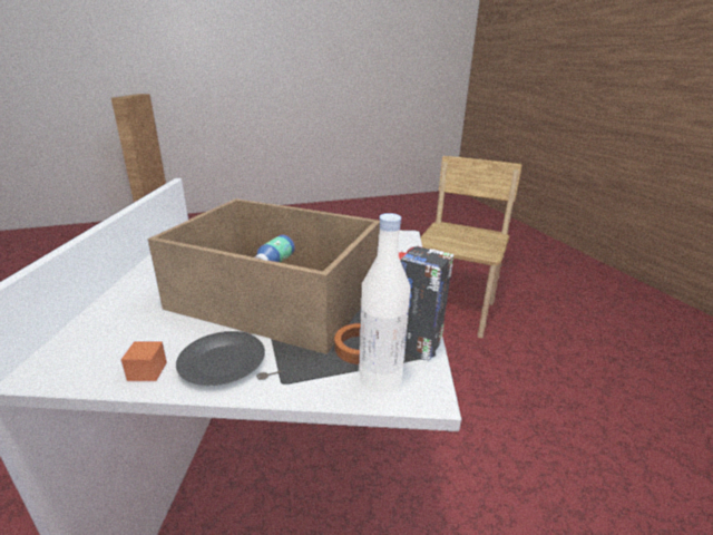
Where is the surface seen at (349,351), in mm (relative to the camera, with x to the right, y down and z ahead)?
(-13, 155, 779)

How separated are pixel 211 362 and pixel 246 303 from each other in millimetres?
129

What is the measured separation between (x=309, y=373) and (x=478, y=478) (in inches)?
42.09

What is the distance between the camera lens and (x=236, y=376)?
0.73 meters

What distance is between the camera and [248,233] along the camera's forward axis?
112.8 centimetres

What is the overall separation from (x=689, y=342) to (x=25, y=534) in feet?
9.84

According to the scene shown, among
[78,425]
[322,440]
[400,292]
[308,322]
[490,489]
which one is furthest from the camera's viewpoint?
[322,440]

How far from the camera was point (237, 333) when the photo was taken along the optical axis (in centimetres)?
83.9

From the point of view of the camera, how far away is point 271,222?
3.565ft

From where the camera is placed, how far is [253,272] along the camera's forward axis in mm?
791

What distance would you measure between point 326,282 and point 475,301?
6.668ft

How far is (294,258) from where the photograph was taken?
1.11m

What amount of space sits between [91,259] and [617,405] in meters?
2.05

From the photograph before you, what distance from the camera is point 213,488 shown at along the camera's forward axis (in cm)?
144.6

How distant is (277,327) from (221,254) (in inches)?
6.95

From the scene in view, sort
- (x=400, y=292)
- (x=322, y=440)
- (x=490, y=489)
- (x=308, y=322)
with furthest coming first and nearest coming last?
(x=322, y=440)
(x=490, y=489)
(x=308, y=322)
(x=400, y=292)

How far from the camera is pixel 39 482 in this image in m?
0.82

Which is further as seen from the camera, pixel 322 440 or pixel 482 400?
pixel 482 400

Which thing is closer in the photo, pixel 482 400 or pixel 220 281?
pixel 220 281

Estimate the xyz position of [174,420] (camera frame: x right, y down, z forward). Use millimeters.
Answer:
(-599, 504, 1390)

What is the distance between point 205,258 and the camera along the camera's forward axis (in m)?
0.82

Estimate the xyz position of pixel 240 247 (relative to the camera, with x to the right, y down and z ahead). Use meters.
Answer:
(-0.317, -0.053, 1.150)

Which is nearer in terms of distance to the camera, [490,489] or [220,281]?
[220,281]
